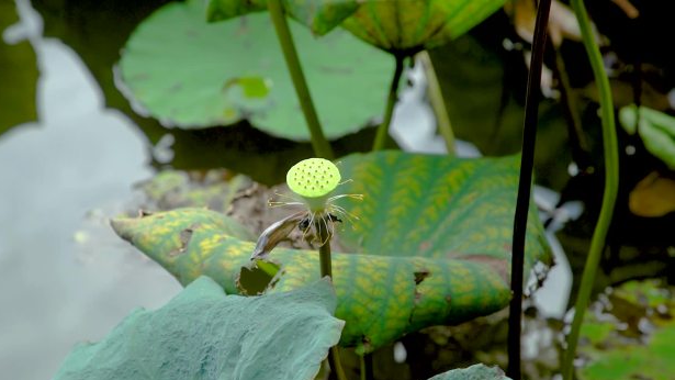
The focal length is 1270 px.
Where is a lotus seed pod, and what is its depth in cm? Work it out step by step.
Pixel: (313, 177)
Edge pixels: (287, 180), (340, 175)
Size in pixels = sqrt((340 - 287)**2 + (180 - 175)**2) = 53 px
Physical size ~ 4.5 cm
Distance = focal length * physical size / size in pixels = 1270 * 4.5 / 53 = 107.8 cm
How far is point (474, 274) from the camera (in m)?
1.31
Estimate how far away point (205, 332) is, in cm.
114.0
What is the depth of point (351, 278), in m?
1.27
